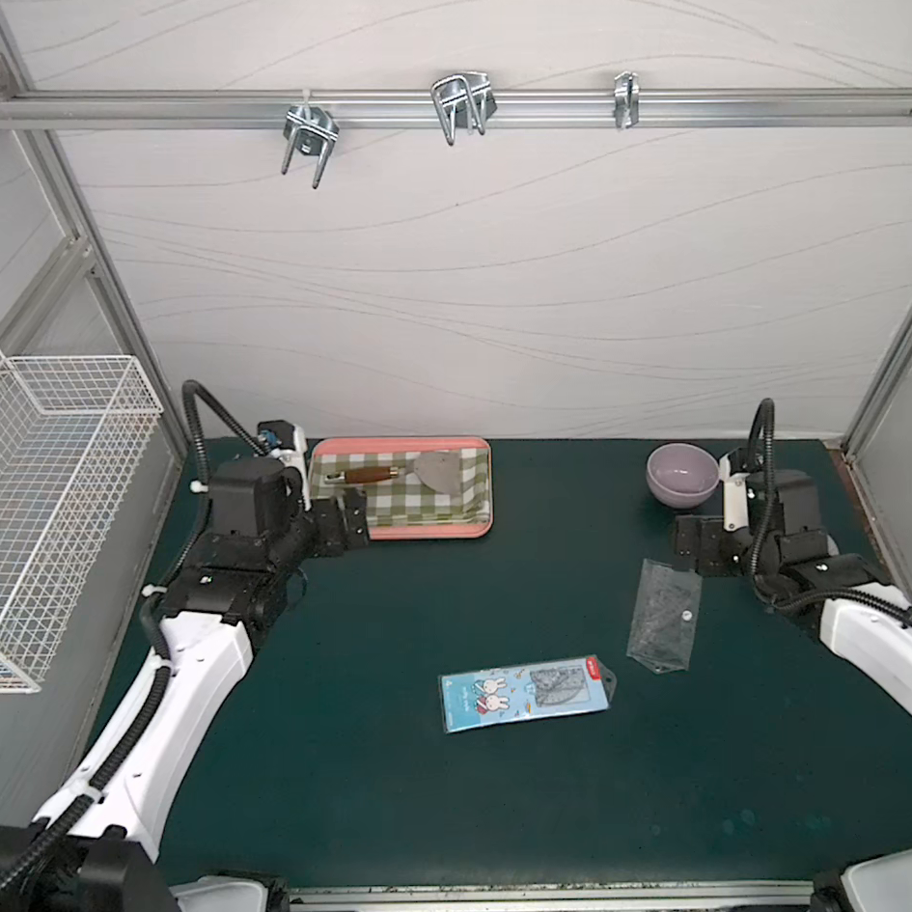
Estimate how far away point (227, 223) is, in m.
0.950
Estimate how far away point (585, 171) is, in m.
0.905
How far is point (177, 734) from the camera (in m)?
0.474
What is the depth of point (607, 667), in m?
0.963
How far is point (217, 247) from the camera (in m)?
0.982
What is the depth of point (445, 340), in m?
1.113
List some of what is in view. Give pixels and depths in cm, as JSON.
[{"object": "small metal bracket", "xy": [626, 109], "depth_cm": 79.4}, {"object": "aluminium top crossbar", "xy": [0, 107], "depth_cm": 78.1}]
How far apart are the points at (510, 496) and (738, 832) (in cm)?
57.6
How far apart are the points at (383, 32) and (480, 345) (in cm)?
44.5
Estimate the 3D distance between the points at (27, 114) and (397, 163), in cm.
41.7
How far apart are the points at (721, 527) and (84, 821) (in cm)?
64.6
